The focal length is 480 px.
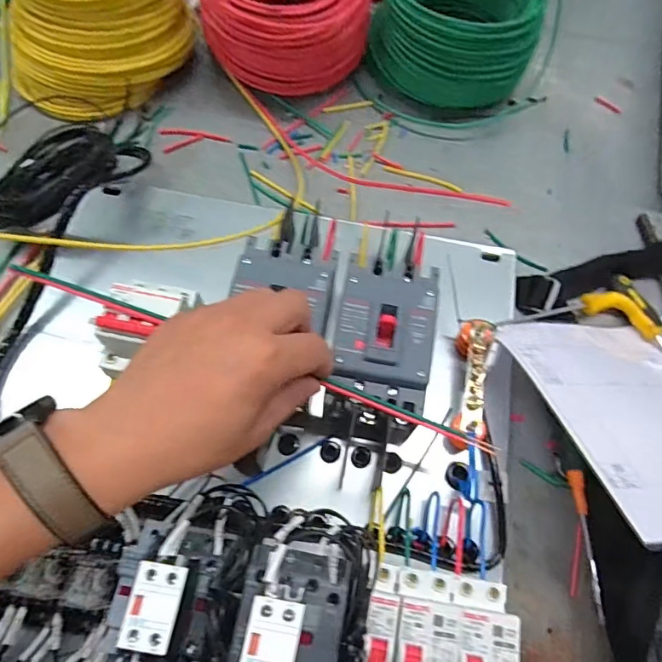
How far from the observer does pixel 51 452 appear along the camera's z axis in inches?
8.83

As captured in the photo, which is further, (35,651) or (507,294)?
(507,294)

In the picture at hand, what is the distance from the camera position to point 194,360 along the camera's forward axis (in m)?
0.251

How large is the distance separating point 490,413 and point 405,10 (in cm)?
43.6

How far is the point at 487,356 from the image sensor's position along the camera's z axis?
383mm

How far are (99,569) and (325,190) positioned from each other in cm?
39.6

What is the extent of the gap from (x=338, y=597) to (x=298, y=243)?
271 mm

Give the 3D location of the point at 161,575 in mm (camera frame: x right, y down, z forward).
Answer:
(-86, 124, 235)

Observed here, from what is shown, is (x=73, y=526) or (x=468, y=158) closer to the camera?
(x=73, y=526)

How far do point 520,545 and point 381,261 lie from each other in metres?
0.255

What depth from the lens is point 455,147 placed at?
55.2cm

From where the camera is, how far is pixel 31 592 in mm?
272

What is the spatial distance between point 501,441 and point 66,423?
0.315m

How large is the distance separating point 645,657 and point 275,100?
61.5 centimetres

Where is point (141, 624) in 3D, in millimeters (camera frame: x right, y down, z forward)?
(-92, 142, 224)

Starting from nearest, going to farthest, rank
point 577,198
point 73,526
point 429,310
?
1. point 73,526
2. point 429,310
3. point 577,198

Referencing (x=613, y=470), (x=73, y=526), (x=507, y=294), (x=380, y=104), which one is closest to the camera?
(x=73, y=526)

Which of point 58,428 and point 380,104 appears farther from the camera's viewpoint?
point 380,104

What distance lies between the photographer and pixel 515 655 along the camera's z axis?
0.260m

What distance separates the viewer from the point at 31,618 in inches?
11.74

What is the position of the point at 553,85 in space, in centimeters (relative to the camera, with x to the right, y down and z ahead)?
(27.2, -29.7, 60.0)

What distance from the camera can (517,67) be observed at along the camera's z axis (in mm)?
545

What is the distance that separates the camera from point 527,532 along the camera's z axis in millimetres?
368
